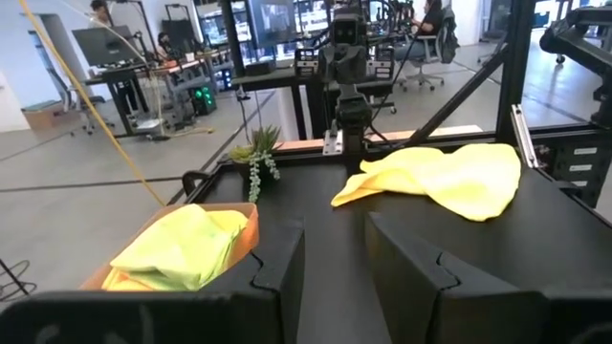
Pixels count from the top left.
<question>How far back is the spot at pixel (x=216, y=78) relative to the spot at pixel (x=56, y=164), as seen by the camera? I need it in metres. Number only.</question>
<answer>1.46</answer>
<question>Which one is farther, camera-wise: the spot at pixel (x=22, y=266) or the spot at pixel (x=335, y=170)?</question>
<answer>spot at pixel (x=22, y=266)</answer>
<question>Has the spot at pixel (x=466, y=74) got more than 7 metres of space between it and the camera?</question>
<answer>No.</answer>
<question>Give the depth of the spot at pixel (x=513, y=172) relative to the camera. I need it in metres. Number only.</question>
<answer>0.60</answer>
